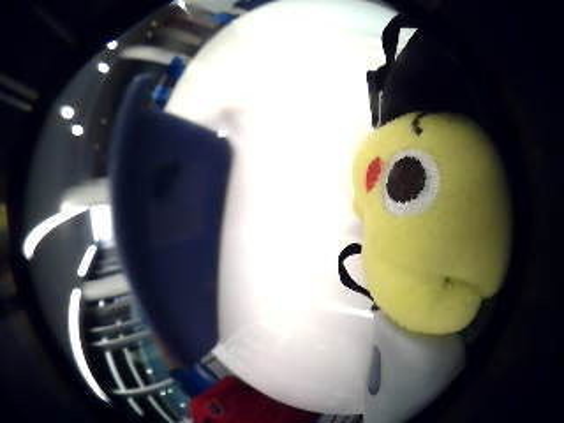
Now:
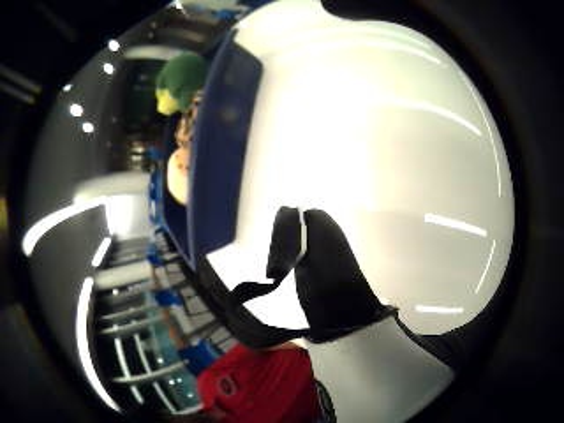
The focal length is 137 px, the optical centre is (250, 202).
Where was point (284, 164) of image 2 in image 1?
[264, 326]
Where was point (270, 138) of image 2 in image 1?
[250, 294]
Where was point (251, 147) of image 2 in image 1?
[227, 284]
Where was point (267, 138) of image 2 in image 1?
[246, 290]
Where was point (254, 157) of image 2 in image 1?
[231, 298]
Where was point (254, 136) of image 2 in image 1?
[231, 276]
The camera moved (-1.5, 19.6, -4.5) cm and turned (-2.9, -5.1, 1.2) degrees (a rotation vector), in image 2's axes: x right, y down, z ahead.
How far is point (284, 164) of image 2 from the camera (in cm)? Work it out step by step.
In image 1: (264, 326)
Lens distortion: too large to triangulate
Depth by eye ≈ 17.9 cm
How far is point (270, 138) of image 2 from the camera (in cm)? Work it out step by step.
In image 1: (250, 294)
Lens distortion: too large to triangulate
Depth by eye ≈ 19.1 cm
